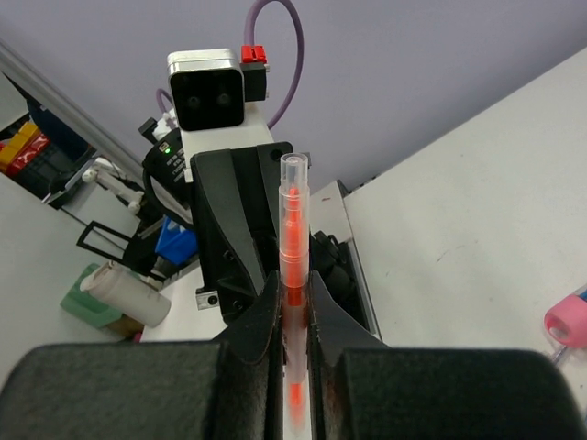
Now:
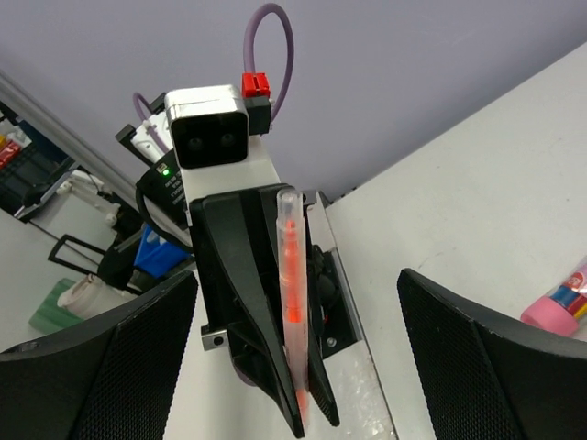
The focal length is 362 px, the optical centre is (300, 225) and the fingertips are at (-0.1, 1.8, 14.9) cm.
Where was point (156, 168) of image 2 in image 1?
[159, 146]
